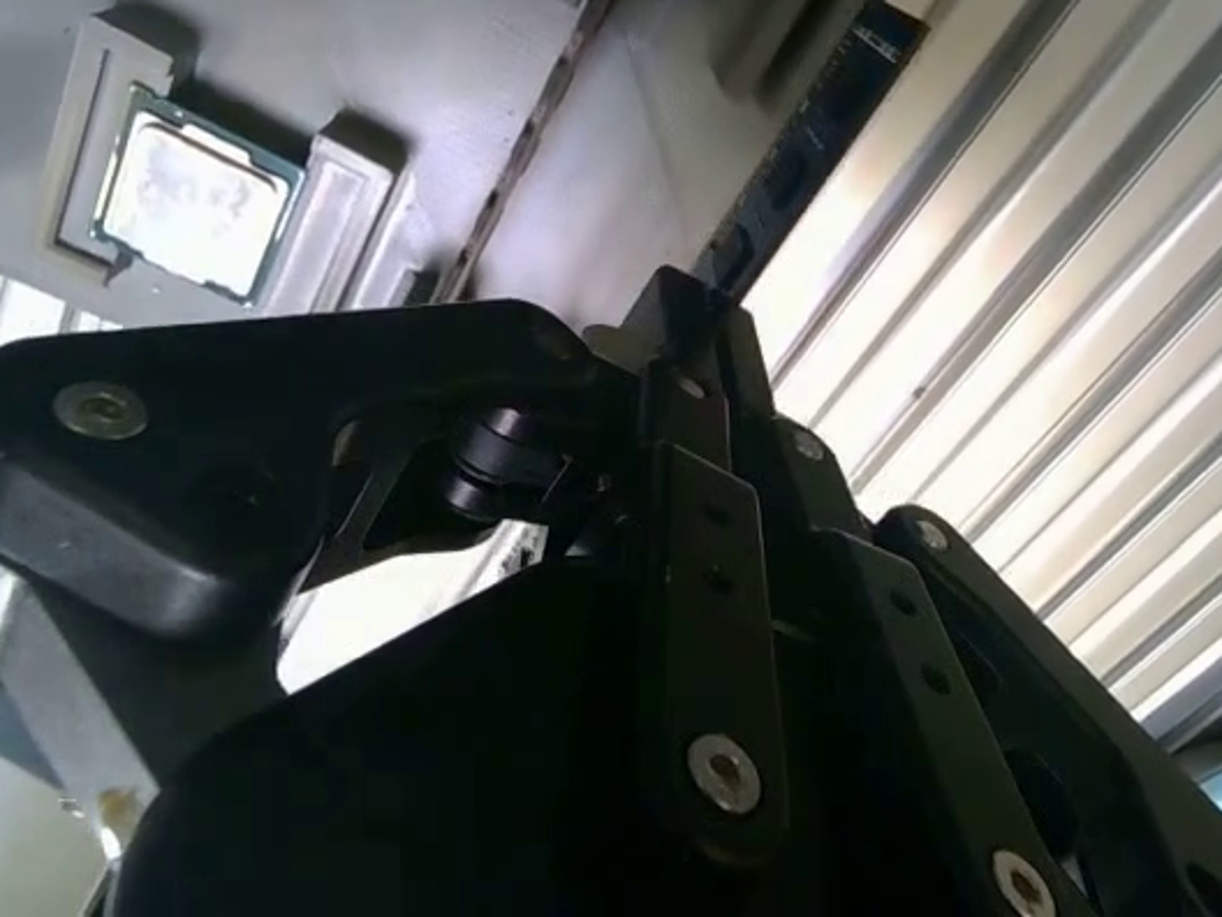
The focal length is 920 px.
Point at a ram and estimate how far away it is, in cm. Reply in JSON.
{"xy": [815, 121], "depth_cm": 13.7}
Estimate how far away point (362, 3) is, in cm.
18.5
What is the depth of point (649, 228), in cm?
20.8
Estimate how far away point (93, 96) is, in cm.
18.5
